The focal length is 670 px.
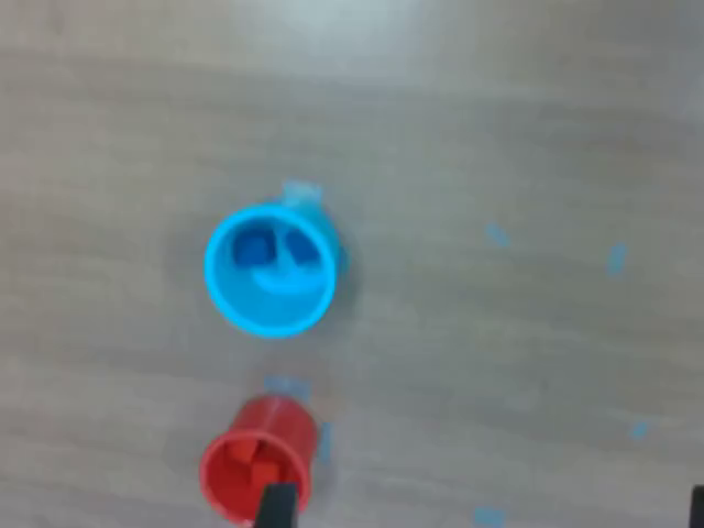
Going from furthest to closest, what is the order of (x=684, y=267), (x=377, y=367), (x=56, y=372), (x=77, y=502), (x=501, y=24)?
(x=77, y=502) → (x=56, y=372) → (x=377, y=367) → (x=684, y=267) → (x=501, y=24)

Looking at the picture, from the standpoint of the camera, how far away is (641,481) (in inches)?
23.28

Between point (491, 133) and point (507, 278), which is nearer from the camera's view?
point (491, 133)

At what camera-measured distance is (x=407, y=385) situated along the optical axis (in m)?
0.59

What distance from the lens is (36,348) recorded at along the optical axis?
0.63 m

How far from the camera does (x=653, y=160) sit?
19.77 inches

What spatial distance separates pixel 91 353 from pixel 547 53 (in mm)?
468

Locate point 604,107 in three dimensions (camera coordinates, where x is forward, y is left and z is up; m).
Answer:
(0.494, -0.185, 0.116)

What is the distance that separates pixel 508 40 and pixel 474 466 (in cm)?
36.5

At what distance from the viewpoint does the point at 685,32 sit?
18.53 inches

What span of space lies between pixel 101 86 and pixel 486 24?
0.992 ft

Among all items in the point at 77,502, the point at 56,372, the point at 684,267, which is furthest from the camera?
the point at 77,502

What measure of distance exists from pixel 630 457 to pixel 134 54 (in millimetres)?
528

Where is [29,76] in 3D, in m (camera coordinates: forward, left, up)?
(0.547, 0.259, 0.153)

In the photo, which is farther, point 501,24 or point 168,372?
point 168,372

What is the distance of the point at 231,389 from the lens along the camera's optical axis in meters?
0.62

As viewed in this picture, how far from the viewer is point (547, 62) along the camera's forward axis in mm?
489

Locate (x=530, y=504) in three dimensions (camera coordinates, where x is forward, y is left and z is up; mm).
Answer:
(614, -163, -216)

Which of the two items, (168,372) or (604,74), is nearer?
(604,74)

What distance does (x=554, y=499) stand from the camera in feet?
2.00

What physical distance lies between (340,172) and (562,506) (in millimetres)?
360

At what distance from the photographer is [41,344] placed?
631mm

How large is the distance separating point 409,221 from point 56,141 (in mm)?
299
